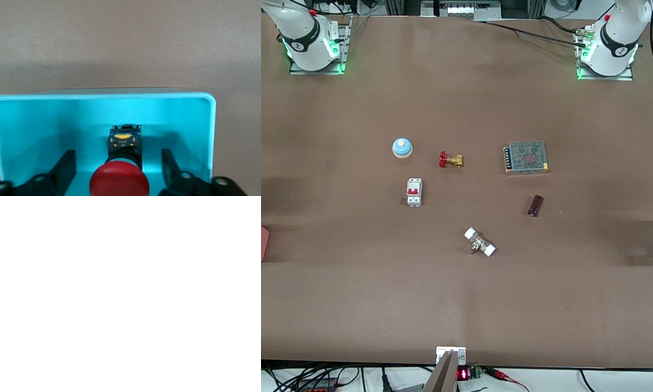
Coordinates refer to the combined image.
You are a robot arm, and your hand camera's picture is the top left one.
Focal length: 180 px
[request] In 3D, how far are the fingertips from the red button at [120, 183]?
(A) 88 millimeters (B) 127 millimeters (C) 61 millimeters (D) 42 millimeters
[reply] (C)
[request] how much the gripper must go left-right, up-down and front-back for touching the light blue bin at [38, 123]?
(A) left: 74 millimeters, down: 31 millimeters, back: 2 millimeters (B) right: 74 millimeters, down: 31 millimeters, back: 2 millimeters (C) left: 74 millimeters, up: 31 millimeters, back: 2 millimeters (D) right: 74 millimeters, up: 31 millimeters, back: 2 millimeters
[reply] (C)
